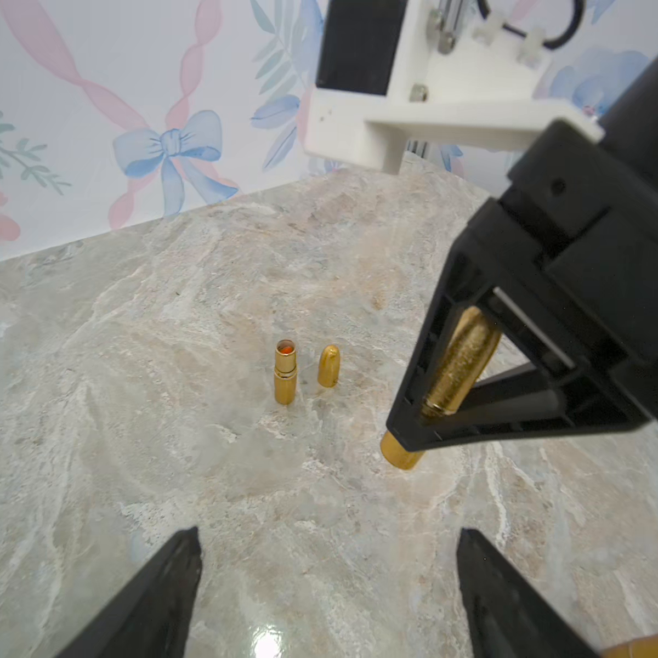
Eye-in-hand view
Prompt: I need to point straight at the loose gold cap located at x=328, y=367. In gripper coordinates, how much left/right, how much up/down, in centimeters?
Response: left 0.1 cm / down 8.6 cm

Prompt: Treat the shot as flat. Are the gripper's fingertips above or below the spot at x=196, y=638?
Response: above

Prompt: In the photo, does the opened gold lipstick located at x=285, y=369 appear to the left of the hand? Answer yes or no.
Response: yes

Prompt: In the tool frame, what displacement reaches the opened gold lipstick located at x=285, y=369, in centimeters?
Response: left 3.5 cm / down 7.0 cm / forward 18.9 cm

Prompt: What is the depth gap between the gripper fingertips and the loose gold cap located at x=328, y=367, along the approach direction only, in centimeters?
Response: roughly 21.8 cm

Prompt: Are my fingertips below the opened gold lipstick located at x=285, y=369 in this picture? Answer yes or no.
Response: yes

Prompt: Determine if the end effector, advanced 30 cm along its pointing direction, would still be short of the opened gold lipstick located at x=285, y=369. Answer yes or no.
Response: no

